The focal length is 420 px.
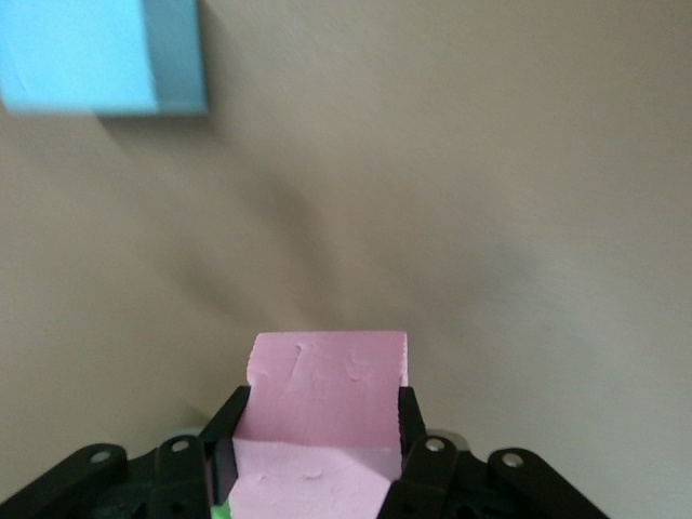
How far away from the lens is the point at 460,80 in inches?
8.35

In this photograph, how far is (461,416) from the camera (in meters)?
0.280

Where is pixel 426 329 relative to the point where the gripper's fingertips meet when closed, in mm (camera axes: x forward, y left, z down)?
(94, -58, -22)

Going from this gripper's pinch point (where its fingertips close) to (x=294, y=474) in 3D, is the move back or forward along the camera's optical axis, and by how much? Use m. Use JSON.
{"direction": "back", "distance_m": 0.033}

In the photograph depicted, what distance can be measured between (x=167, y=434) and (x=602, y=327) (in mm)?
294

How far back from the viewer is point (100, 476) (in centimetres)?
9.9

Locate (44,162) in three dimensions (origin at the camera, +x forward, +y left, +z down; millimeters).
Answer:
(228, 167, -56)

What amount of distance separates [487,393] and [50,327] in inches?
11.07

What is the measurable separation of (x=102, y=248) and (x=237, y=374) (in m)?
0.112

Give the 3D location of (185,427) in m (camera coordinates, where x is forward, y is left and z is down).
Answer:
(0.285, 0.112, 0.112)

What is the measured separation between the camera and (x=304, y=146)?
0.224 meters

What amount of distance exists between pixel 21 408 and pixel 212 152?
0.734ft

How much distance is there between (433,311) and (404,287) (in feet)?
0.079

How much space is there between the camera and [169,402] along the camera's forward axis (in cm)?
27.8

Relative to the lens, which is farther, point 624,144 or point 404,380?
point 624,144

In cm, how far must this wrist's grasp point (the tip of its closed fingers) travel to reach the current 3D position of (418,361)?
11.6

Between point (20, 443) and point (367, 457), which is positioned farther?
point (20, 443)

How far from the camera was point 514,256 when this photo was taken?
0.242 metres

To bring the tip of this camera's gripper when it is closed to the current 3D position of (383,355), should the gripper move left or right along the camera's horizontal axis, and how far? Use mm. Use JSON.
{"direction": "right", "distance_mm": 23}

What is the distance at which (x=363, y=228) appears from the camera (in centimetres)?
23.8

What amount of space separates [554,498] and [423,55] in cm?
19.5

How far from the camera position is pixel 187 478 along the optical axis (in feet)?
0.308

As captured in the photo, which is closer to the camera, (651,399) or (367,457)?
(367,457)

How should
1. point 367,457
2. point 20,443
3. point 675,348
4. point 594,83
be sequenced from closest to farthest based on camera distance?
point 367,457, point 594,83, point 675,348, point 20,443

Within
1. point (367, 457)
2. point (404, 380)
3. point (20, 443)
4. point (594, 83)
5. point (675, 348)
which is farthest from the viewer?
point (20, 443)

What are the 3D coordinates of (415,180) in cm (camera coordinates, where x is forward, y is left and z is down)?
(22.9, -3.6, -4.6)

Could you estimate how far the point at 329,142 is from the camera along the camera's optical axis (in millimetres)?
223
